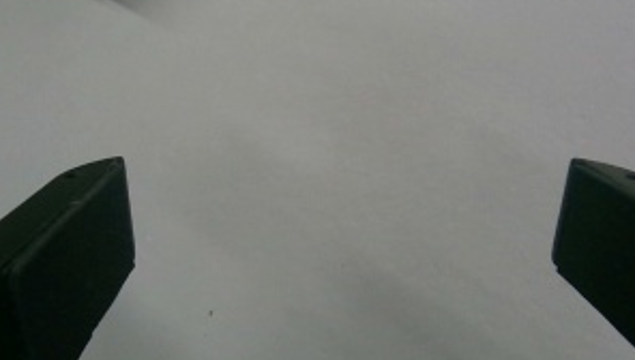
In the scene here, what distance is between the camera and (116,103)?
199 mm

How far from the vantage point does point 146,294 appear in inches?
6.49

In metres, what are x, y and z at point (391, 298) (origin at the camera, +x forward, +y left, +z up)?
(0.159, -0.024, -0.040)

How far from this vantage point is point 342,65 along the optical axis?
0.199m

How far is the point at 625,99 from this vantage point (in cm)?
18.2

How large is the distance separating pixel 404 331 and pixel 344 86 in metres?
0.098

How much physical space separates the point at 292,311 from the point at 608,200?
0.105 m

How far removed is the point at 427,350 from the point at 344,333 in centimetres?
2.7

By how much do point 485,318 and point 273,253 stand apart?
0.073m

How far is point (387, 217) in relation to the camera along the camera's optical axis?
171 millimetres

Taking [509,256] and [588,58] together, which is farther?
[588,58]

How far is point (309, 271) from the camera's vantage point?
0.165m

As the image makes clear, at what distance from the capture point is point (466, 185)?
0.173 metres

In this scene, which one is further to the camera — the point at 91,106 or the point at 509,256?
the point at 91,106

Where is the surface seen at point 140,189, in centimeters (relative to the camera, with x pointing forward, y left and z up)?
(18.2, 7.0, -0.4)

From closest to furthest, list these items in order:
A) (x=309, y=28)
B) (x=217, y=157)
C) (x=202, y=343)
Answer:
(x=202, y=343) < (x=217, y=157) < (x=309, y=28)

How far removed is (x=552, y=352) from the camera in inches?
5.87

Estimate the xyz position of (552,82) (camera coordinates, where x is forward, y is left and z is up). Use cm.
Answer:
(18.8, -9.4, 3.9)

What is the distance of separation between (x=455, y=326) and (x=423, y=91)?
9.1 cm

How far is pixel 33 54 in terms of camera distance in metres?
0.214

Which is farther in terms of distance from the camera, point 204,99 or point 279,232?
point 204,99

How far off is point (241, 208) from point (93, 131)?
76 mm

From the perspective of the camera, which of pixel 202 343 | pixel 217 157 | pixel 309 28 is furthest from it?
pixel 309 28
